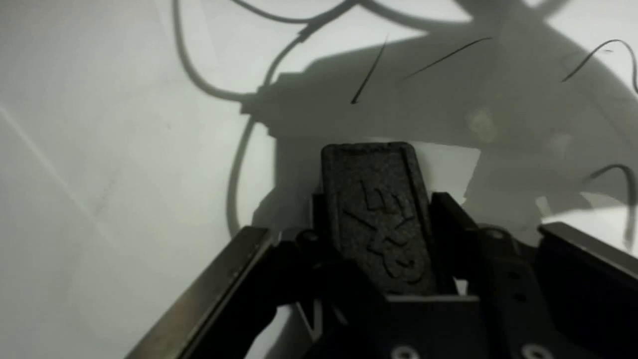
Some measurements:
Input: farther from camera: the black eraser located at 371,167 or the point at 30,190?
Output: the point at 30,190
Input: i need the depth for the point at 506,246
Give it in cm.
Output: ~11.7 centimeters
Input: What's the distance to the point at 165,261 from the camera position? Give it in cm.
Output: ~22.9 centimeters
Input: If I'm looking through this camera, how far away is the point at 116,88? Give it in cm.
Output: ~30.7 centimeters
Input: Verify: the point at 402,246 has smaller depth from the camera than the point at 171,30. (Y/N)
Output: Y
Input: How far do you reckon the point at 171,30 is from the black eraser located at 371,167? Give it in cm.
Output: ~27.6 centimeters
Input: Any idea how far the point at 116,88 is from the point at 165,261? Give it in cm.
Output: ~16.7 centimeters
